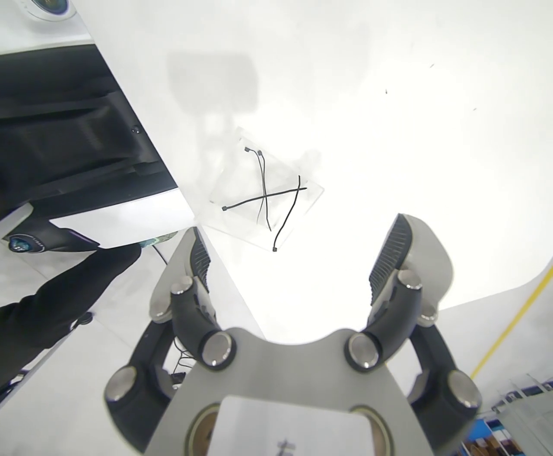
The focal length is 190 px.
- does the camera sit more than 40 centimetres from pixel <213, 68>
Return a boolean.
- false
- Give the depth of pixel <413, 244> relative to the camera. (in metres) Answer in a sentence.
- In this image, the depth of pixel <413, 244> is roughly 0.085 metres.
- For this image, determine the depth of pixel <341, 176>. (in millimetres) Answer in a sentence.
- Pixel <341, 176> is at a depth of 230 millimetres.
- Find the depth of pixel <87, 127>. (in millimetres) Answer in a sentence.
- Pixel <87, 127> sits 438 millimetres from the camera.
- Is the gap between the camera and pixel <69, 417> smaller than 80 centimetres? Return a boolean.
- false
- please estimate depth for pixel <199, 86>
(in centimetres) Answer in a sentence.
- In camera coordinates, pixel <199, 86> has a depth of 16.7 centimetres.
